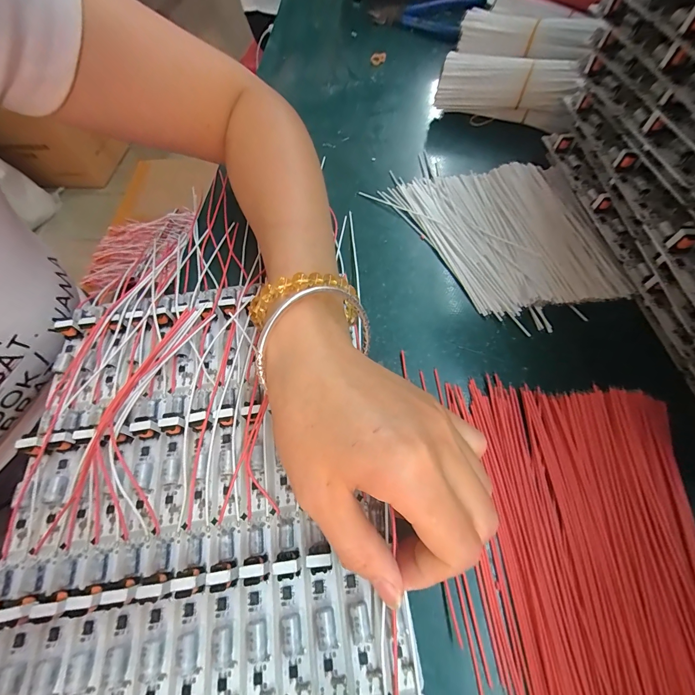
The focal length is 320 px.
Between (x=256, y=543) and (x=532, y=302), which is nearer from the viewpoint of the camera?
(x=256, y=543)

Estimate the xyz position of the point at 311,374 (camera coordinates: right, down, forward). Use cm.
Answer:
(-1.5, 1.1, 13.6)

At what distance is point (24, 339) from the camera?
0.670 feet

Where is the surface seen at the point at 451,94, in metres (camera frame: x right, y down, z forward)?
(0.095, -0.232, 0.298)

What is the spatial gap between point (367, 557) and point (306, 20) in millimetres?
1387

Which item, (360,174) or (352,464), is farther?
(360,174)

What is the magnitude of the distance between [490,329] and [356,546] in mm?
154

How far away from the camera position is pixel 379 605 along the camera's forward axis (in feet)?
0.482

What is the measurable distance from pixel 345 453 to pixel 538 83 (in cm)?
33.1

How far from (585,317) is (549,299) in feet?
0.089

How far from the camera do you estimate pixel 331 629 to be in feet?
0.456

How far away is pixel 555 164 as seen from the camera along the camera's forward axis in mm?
264

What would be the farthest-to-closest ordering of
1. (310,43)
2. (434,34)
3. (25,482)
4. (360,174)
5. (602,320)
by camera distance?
(310,43) > (434,34) > (360,174) > (602,320) > (25,482)

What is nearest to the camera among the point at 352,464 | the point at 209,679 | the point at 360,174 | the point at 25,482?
the point at 352,464

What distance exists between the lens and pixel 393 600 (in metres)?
0.129

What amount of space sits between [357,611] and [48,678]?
0.131m

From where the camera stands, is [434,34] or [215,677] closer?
[215,677]

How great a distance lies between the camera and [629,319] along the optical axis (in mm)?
215

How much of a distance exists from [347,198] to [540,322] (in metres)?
0.181

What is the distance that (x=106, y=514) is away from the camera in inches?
6.63

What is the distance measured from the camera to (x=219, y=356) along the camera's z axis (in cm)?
20.9

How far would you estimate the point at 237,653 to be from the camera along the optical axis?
142 mm

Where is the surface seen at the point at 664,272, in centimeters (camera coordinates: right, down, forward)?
(18.6, -4.4, 19.0)
